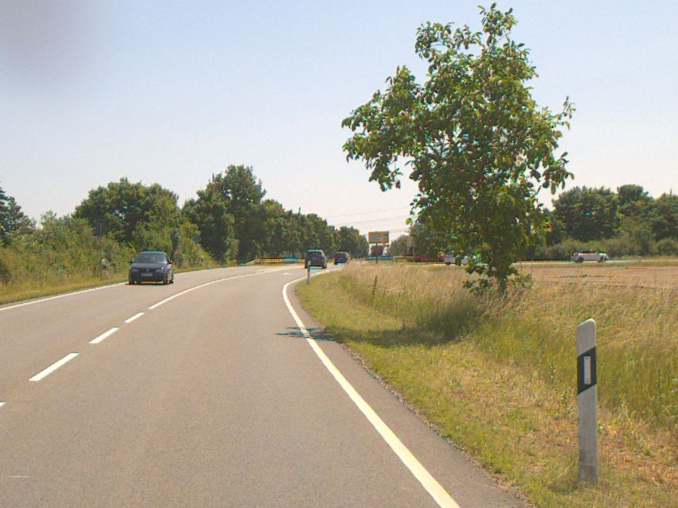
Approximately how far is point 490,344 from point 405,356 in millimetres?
1399

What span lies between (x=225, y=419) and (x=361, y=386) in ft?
10.9

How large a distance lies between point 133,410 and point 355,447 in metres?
2.76

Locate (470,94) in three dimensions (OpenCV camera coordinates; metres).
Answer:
(2.66, -3.09, 25.46)

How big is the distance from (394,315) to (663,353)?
687 inches

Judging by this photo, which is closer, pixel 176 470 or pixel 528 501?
pixel 528 501

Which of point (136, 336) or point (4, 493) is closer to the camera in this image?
point (4, 493)

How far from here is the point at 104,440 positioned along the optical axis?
9952 millimetres

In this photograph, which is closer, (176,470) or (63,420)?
(176,470)

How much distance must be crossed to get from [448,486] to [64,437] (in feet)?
11.4

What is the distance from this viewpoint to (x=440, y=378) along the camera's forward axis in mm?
16138

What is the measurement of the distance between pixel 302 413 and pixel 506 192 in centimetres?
1159

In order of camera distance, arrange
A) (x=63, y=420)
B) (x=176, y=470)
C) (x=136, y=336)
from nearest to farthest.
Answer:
1. (x=176, y=470)
2. (x=63, y=420)
3. (x=136, y=336)

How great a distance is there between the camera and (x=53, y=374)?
14799 millimetres

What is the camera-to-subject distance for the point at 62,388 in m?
13.5

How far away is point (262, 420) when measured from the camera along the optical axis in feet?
37.0

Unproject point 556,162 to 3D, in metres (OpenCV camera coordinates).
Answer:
(4.02, -1.63, 23.36)

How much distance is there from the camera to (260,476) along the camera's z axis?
8413 millimetres

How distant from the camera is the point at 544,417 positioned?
12.2 meters

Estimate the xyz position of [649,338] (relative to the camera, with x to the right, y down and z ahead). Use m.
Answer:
(3.11, 0.81, 12.71)

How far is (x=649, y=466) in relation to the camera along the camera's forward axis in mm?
9728

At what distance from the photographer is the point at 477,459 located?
9523mm

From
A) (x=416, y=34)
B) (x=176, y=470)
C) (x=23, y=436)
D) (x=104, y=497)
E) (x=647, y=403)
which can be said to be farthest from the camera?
(x=416, y=34)
